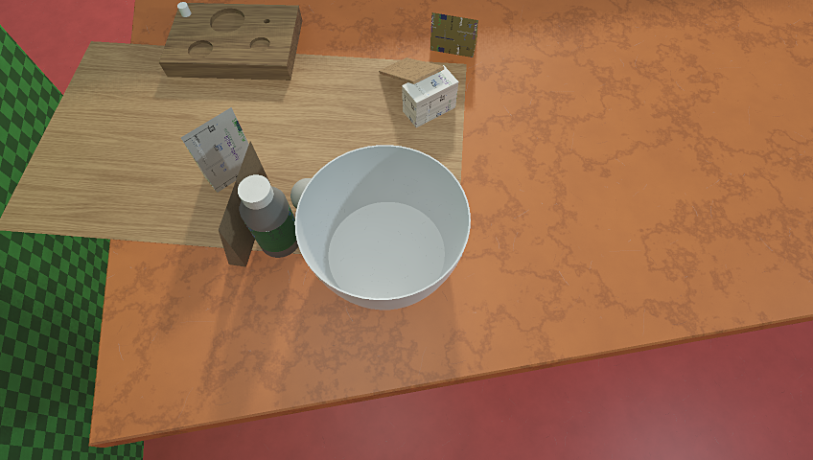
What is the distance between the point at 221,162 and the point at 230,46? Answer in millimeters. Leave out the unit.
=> 195
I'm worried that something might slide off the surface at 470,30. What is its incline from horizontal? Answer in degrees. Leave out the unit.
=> 90
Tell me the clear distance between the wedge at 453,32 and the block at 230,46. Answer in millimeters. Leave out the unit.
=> 183
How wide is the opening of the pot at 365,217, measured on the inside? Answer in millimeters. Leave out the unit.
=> 163
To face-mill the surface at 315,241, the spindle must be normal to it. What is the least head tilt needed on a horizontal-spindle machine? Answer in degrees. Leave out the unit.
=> 15
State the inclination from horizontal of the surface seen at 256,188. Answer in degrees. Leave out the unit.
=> 0
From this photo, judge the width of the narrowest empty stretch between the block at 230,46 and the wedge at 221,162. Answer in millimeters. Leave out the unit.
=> 114
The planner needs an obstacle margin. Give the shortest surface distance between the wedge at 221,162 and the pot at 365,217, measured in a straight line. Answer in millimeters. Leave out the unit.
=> 111
